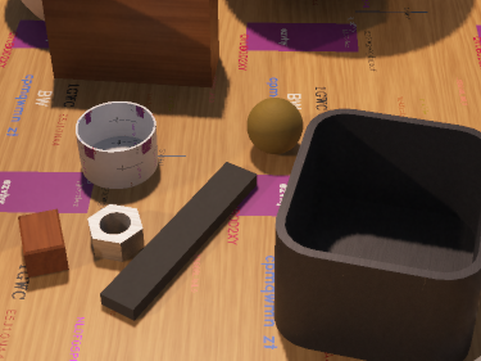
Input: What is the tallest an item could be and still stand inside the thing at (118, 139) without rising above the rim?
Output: 30 mm
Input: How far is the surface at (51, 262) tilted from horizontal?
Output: 90 degrees
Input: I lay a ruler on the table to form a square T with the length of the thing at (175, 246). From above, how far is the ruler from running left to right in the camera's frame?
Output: 33 degrees
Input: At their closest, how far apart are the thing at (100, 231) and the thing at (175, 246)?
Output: 6 mm
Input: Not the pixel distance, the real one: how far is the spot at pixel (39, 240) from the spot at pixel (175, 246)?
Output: 84 mm
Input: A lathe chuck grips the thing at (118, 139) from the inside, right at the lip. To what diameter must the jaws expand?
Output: 52 mm
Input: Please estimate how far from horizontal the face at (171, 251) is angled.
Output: 0 degrees
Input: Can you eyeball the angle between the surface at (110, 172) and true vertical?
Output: 1 degree
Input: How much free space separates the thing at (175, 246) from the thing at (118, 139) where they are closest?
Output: 42 mm
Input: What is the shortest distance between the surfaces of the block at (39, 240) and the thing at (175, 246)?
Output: 34 mm
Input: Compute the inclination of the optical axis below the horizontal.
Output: 42 degrees
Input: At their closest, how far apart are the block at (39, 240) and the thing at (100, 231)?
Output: 17 mm
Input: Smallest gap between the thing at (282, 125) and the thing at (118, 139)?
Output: 63 mm
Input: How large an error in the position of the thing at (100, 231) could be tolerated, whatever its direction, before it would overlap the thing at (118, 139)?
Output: 32 mm
